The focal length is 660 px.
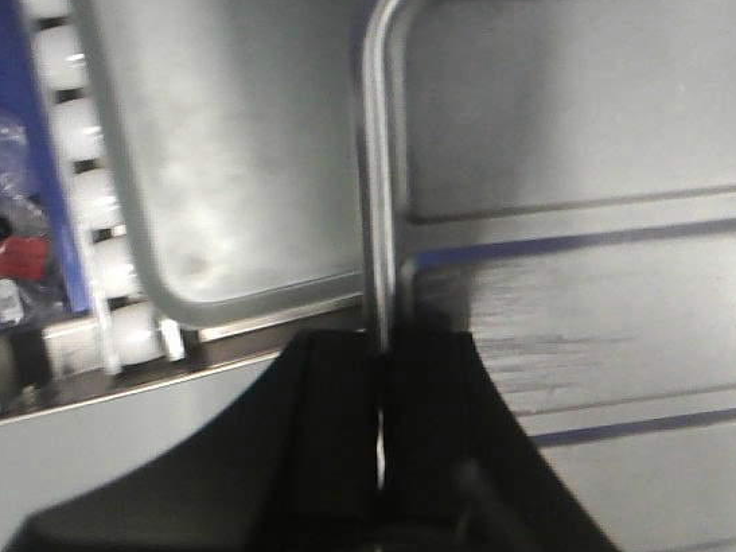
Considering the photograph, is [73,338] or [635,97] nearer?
[635,97]

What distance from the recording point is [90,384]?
0.34m

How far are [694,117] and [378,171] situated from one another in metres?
0.05

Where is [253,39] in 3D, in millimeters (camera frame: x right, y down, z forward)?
(-53, -109, 301)

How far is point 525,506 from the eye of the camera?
0.230 feet

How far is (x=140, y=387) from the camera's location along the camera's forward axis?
327 mm

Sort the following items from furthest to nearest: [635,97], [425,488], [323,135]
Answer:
[323,135]
[635,97]
[425,488]

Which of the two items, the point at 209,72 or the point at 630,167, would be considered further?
the point at 209,72

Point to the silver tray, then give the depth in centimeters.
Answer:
(600, 143), 11.3 centimeters

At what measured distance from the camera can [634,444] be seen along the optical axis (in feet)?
0.47

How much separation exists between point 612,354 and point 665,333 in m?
0.01

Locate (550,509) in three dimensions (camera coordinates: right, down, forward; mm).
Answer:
(19, 24, 70)

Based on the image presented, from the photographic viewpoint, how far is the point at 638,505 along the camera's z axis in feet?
0.49

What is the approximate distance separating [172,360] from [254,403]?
0.26m

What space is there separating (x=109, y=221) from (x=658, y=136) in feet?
0.88

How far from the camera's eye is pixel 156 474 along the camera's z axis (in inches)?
2.77

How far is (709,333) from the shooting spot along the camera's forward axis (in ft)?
0.44

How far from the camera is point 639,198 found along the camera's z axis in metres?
0.12
